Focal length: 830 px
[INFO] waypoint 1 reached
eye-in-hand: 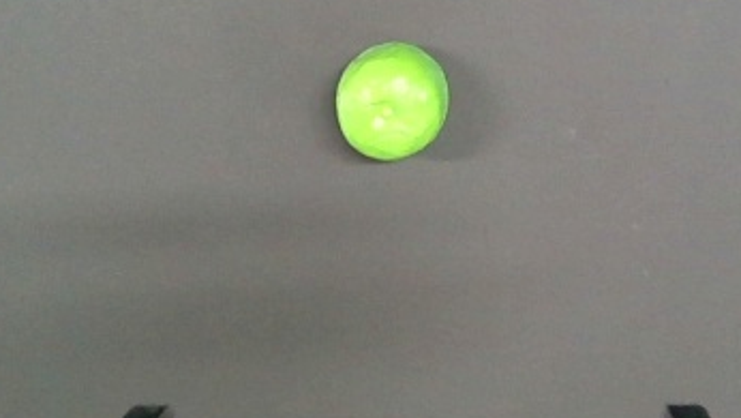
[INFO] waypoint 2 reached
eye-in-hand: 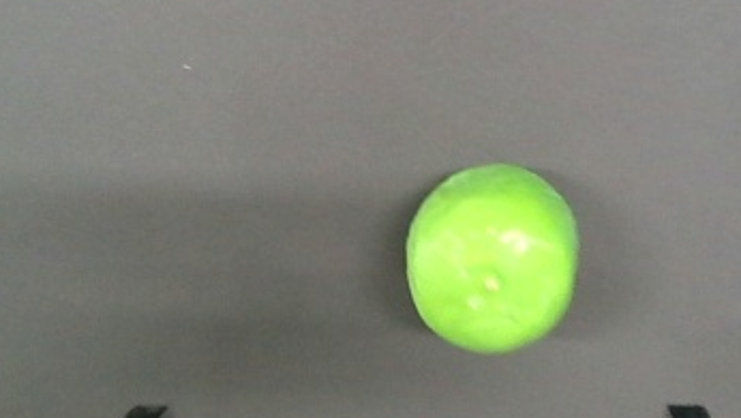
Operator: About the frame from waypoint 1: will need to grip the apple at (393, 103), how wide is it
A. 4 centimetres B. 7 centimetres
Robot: B
